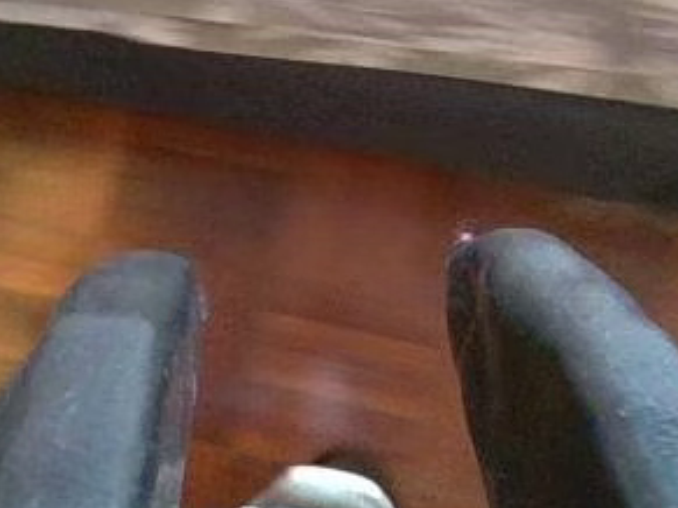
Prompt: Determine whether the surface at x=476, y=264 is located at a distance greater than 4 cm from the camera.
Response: yes

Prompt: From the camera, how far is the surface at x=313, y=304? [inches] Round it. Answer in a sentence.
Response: The surface at x=313, y=304 sits 28 in from the camera.

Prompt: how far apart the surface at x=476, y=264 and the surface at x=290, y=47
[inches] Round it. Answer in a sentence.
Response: The straight-line distance between the surface at x=476, y=264 and the surface at x=290, y=47 is 15 in.

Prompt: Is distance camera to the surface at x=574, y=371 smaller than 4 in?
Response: yes

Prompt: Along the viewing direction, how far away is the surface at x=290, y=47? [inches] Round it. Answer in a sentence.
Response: The surface at x=290, y=47 is at a depth of 18 in.

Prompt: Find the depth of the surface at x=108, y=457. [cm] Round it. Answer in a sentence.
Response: From the lens, the surface at x=108, y=457 is about 6 cm away.

